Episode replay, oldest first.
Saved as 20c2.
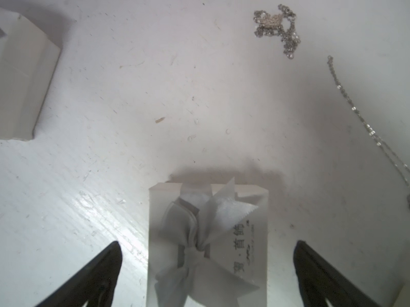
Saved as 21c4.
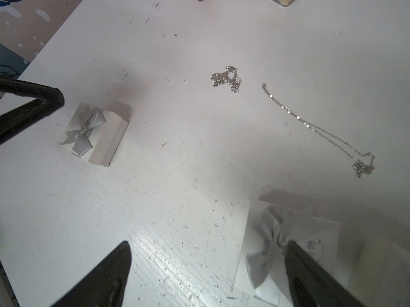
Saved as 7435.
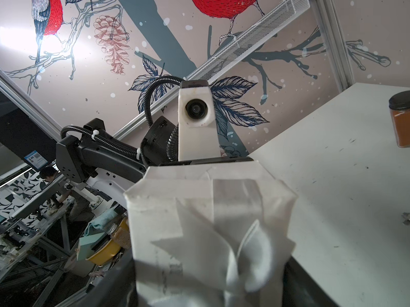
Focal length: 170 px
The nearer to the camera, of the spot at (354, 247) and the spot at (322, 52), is the spot at (354, 247).
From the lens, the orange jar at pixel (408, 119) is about 331 millimeters away.
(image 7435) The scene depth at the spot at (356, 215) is 335 millimeters.
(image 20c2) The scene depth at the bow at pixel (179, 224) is 102 millimeters.
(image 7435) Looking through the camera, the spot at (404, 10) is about 414 millimeters away.
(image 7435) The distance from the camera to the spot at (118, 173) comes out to 330 millimeters.
